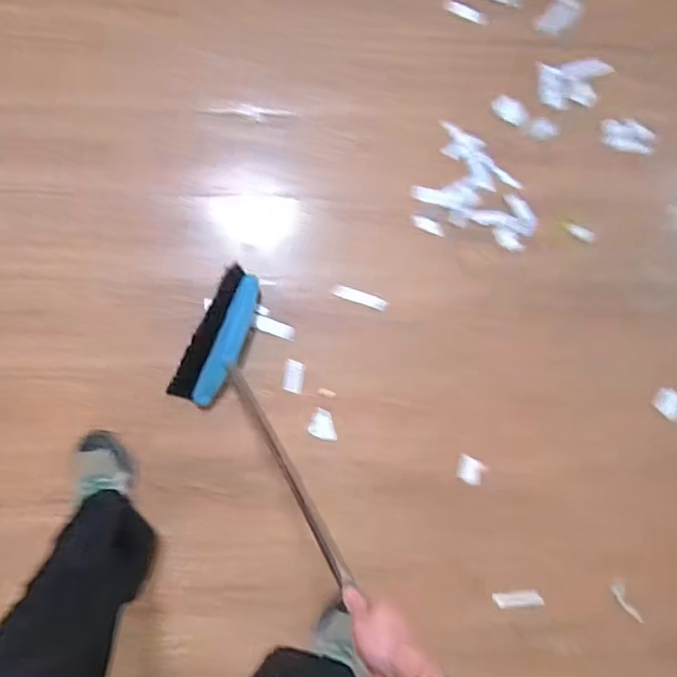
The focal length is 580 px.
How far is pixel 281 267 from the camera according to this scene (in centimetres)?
113.5

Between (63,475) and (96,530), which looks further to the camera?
(63,475)

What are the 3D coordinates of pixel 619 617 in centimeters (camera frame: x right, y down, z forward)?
(56.6, 56.1, 116.2)

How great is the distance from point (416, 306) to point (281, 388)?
1.011ft

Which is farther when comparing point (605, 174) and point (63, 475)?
point (605, 174)

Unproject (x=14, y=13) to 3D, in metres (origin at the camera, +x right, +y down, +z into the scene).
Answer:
(-0.577, -0.578, 1.026)

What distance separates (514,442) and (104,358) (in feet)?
2.67

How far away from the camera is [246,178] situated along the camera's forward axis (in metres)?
1.14

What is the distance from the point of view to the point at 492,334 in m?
1.17

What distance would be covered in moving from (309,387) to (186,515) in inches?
13.14

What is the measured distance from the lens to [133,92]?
109.7 centimetres

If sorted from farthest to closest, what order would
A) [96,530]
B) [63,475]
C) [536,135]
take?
[536,135] → [63,475] → [96,530]

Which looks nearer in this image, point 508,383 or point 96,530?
point 96,530

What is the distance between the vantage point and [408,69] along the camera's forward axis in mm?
1101

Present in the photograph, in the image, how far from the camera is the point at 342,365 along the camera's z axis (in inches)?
43.89

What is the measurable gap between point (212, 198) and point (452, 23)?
0.57 m

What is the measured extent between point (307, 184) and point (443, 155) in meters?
0.28

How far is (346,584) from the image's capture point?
630 mm

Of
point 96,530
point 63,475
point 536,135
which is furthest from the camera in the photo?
point 536,135

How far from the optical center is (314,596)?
1.05 meters

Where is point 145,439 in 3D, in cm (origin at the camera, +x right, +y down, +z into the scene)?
(-36.4, 19.1, 109.1)

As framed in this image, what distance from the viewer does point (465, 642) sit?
1095 millimetres

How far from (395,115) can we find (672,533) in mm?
1032
